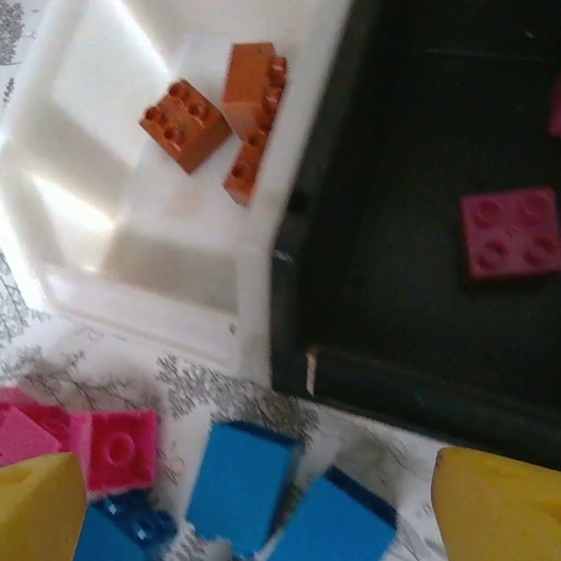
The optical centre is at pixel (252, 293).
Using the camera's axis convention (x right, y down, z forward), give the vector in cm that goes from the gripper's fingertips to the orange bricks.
(-3.3, -11.7, 13.5)
